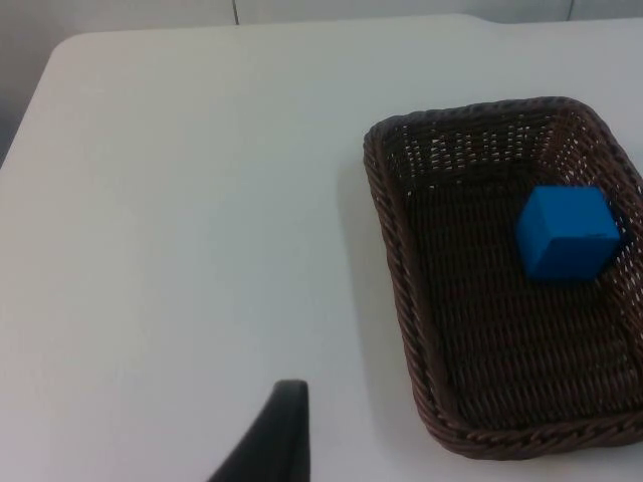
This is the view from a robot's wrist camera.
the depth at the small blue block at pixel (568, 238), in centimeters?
42.5 centimeters
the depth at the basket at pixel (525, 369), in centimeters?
42.2 centimeters
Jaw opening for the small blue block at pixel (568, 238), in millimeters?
74 millimeters
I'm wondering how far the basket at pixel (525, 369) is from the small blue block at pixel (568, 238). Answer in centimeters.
9.4 centimeters
